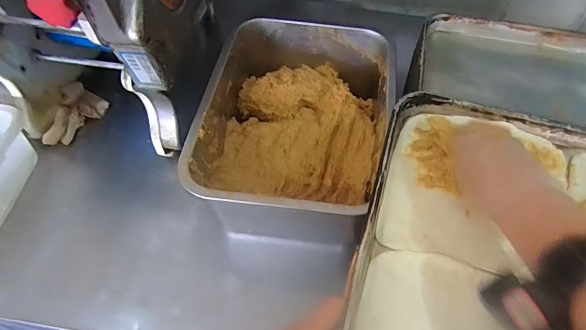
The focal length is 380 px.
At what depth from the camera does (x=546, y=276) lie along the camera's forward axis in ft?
0.877

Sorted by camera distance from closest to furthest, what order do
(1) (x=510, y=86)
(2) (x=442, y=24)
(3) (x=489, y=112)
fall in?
(3) (x=489, y=112), (1) (x=510, y=86), (2) (x=442, y=24)

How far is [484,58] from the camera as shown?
1.900 feet

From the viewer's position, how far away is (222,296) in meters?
0.540

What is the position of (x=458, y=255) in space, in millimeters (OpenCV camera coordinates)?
(161, 88, 354)

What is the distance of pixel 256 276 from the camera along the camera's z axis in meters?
0.553

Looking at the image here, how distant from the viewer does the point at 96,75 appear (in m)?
0.771

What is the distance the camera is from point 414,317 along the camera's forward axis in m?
0.331

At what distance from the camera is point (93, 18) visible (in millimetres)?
442

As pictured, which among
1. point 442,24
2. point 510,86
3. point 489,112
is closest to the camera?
point 489,112

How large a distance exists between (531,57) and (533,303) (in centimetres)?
45.4

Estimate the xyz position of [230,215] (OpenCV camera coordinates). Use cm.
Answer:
(-9.3, 7.7, 58.4)

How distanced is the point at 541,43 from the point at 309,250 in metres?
0.490

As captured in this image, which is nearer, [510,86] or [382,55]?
[510,86]

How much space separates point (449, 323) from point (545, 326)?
0.088 meters

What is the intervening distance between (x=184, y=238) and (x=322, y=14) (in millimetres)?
757

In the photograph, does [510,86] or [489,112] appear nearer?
[489,112]

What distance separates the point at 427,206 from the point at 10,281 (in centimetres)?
65.3

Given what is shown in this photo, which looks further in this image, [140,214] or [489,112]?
[140,214]

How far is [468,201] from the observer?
1.109 feet

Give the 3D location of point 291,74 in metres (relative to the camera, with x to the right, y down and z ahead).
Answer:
(-0.001, -0.143, 0.620)

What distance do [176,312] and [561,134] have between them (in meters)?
0.545

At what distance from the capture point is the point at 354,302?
0.322 meters
